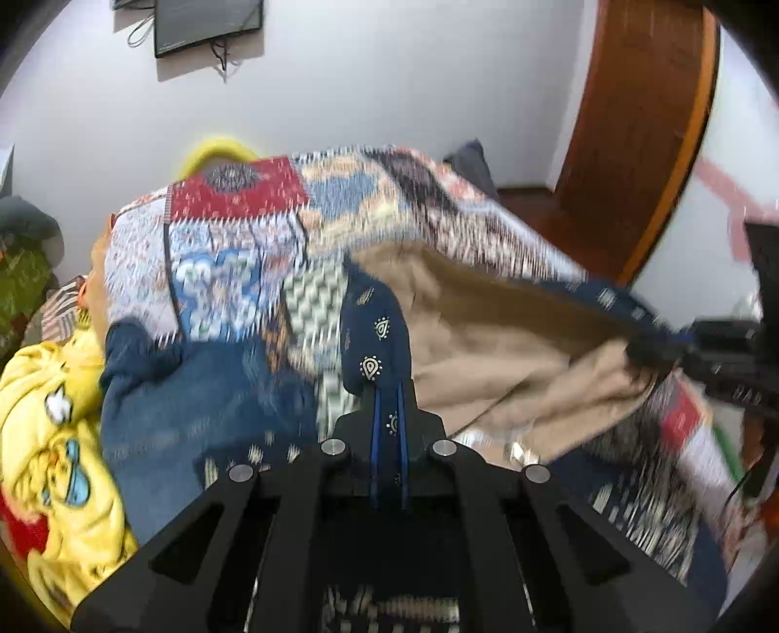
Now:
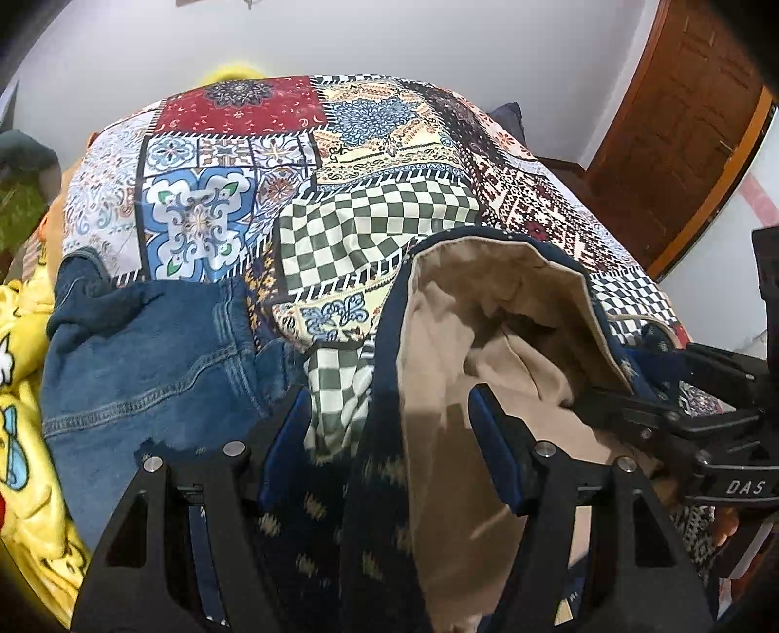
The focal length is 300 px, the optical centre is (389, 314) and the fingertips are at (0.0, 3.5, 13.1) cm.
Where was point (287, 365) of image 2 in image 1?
[304, 393]
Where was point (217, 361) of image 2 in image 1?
[250, 395]
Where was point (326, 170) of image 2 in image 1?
[313, 244]
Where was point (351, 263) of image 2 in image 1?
[339, 316]
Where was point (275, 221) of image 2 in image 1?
[281, 291]
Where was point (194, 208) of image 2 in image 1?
[215, 282]
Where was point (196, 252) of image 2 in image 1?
[221, 316]
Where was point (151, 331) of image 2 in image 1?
[193, 377]
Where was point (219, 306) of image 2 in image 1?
[245, 355]
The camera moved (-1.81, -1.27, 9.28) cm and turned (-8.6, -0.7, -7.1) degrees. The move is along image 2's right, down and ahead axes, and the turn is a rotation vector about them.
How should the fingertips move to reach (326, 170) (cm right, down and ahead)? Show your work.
In image 1: (313, 244)
Lens distortion: too large to triangulate
Depth by eye: about 28.2 cm
Right of the camera: about -6.6 cm
Down from the camera: about -15.0 cm
From the fingertips = (right, down, depth) - fingertips = (-6.6, -15.0, 28.2) - (0.0, 3.5, 13.1) = (-6.6, -18.5, 15.1) cm
Between the fingers? no
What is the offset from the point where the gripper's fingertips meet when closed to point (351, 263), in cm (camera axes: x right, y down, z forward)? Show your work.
In image 1: (339, 316)
Lens distortion: small
With the camera's turn undone = (339, 316) rotated by (8.6, 0.7, 7.1) degrees = (345, 265)
Disparity in x = 345 - 351 = -6 px, too small to triangulate
Depth by eye: about 23.7 cm
Right of the camera = (x - centre x) * depth / focal length = (351 - 389) * 23.7 / 300 = -3.0 cm
Down from the camera = (y - centre y) * depth / focal length = (263 - 314) * 23.7 / 300 = -4.0 cm
From the fingertips = (right, down, depth) - fingertips = (-3.0, -4.0, 23.7) - (0.0, 3.5, 13.1) = (-3.0, -7.5, 10.6) cm
Between the fingers? no
